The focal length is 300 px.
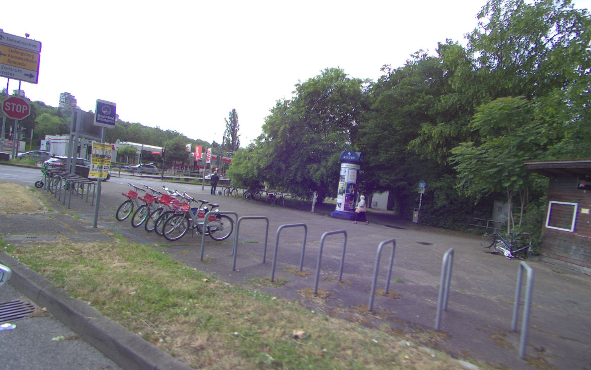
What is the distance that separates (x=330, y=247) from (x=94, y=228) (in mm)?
5938

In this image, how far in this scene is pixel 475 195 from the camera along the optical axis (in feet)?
59.2

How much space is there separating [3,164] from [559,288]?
3414cm

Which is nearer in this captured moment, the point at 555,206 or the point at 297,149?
the point at 555,206

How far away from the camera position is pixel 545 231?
9075 mm

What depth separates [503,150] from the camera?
35.6ft

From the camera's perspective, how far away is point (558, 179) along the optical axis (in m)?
8.91

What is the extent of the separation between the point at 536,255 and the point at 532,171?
2.44 m

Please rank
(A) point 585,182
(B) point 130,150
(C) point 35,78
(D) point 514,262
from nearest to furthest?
(A) point 585,182, (D) point 514,262, (C) point 35,78, (B) point 130,150

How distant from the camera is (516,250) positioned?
971 centimetres

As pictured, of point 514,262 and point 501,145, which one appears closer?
point 514,262

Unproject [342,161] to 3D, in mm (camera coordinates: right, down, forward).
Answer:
(2862, -1930, 18945)

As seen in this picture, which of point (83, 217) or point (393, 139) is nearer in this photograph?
point (83, 217)

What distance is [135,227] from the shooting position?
821 cm

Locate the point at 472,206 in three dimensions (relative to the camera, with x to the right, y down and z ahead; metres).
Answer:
(10.59, 0.78, 18.34)

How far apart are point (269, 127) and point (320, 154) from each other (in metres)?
4.70

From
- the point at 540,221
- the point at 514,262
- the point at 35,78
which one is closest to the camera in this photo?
the point at 514,262

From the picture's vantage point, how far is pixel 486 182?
1009 cm

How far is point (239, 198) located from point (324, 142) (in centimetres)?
779

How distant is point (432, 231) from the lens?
18.1 metres

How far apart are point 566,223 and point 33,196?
1697cm

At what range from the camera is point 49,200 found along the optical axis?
10.9 m

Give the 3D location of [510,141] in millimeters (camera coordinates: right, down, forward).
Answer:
(6681, -1576, 9518)
